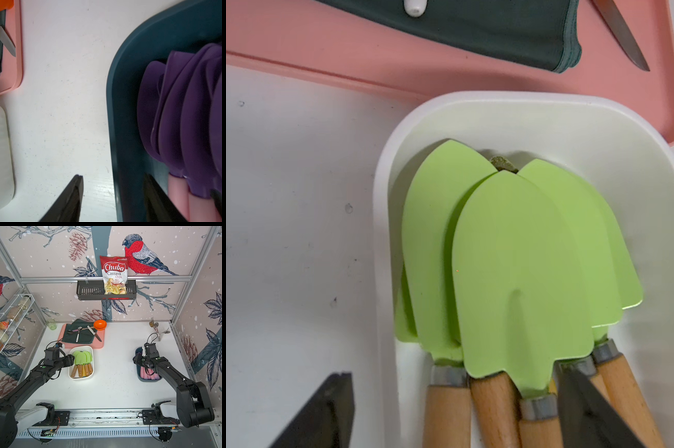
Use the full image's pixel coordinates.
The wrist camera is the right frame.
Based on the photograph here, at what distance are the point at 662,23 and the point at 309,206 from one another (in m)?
0.321

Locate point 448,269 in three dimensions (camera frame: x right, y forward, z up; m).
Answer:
(0.000, 0.182, -0.021)

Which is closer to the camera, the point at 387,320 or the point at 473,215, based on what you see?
the point at 387,320

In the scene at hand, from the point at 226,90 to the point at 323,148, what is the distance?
0.062 m

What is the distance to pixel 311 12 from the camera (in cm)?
21.4

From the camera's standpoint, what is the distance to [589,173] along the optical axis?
223mm

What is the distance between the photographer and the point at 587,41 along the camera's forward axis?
268 millimetres

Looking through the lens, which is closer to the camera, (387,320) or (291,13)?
(387,320)

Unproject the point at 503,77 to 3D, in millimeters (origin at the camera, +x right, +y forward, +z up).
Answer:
(38, 241, 99)

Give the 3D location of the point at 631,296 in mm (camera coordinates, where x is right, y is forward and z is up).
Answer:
(107, 207, -39)

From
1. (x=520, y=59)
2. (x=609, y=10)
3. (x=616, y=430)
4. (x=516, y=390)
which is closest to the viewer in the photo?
(x=616, y=430)

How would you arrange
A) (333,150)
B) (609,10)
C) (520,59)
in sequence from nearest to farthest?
(333,150) → (520,59) → (609,10)

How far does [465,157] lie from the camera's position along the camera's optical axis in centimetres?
18.6

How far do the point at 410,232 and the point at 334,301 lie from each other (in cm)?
5.4

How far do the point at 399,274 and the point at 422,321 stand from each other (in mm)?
24

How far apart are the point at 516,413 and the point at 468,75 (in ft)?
0.631

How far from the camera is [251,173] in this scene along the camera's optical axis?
7.49 inches

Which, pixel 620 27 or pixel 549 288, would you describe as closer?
pixel 549 288

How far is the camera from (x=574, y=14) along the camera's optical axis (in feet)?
0.867

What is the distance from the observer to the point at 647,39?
0.285 meters

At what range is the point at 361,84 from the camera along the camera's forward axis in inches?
8.20

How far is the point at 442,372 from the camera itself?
18.0 cm

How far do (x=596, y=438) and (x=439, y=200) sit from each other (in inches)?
4.93
